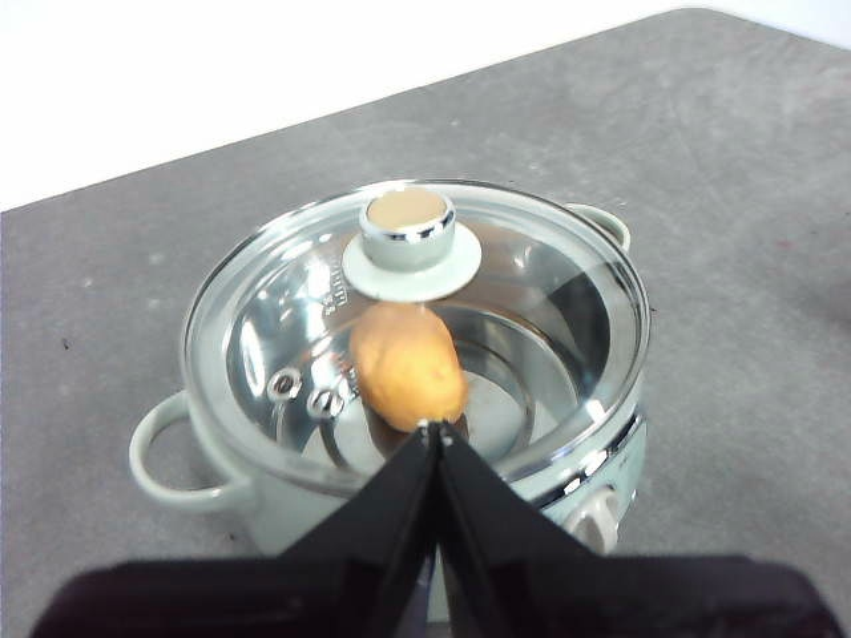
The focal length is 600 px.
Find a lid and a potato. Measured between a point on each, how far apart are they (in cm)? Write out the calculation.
Lid: at (539, 299), depth ≈ 40.1 cm
Potato: at (412, 382), depth ≈ 33.3 cm
Gap in the image plane ≈ 9.4 cm
Depth gap = 40.1 − 33.3 = 6.8 cm
Straight-line distance = √(gap in the image plane² + depth gap²) = √(9.4² + 6.8²) = 11.6 cm
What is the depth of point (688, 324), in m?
0.49
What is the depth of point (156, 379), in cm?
48.1
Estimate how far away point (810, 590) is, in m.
0.05
